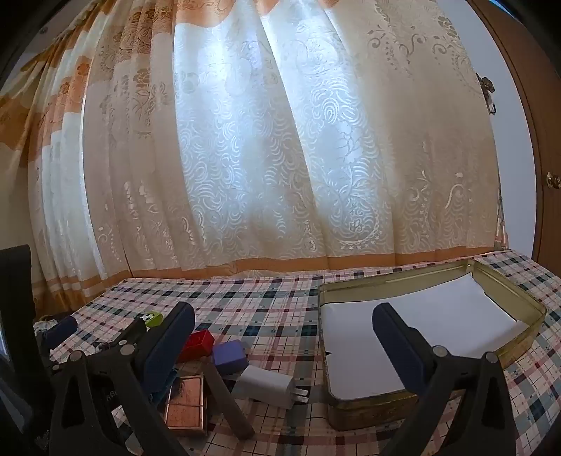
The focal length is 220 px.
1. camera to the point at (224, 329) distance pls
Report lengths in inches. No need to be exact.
About 12 inches
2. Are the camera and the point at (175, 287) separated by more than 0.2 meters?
Yes
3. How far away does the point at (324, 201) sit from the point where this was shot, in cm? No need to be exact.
About 41 centimeters
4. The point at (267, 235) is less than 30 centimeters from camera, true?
No
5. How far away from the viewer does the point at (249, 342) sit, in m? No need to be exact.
About 0.27 meters
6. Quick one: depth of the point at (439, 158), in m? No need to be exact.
About 0.32 meters
